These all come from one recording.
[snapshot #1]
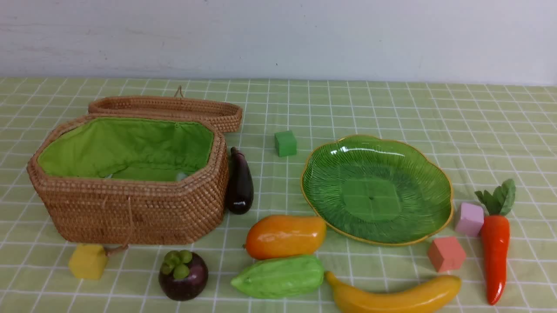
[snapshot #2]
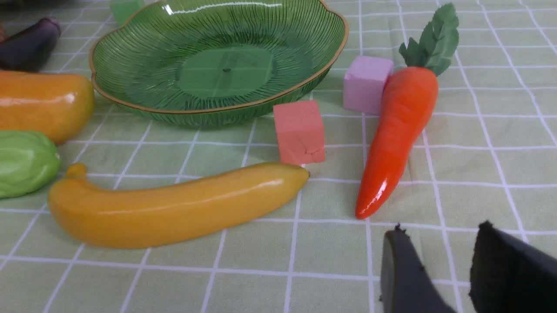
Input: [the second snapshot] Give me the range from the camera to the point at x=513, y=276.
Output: Around 8.8cm
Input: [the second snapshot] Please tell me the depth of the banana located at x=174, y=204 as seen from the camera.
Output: Around 24.9cm
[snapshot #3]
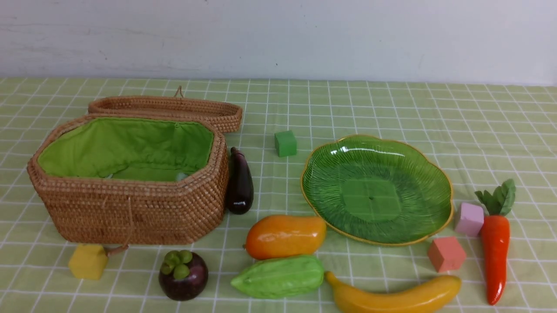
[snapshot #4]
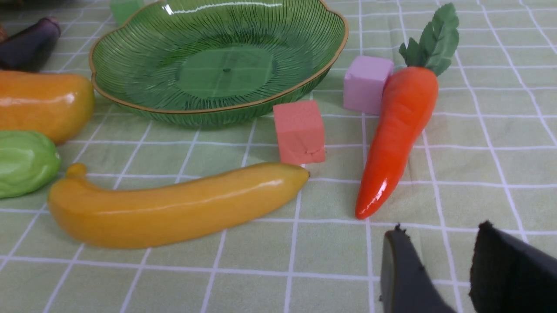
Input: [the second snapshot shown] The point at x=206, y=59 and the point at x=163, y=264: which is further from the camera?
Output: The point at x=206, y=59
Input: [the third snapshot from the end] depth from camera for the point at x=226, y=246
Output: Around 26.2cm
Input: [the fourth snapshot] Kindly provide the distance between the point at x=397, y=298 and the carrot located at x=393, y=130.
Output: Around 22.2cm
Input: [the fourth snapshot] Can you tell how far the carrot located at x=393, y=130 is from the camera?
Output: Around 29.0cm
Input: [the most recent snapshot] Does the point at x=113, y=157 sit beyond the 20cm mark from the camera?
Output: Yes
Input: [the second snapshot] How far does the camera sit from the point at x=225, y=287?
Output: Around 24.1cm
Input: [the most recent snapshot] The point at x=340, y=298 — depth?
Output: Around 23.0cm
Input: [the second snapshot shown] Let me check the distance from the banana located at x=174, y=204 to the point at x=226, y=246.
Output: Around 4.4cm
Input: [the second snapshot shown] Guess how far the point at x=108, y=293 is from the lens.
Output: Around 24.4cm
